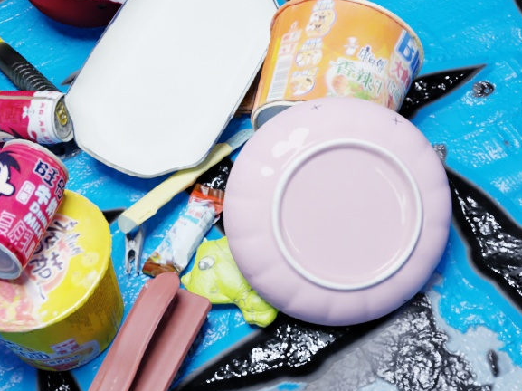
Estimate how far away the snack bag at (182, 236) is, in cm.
77.0
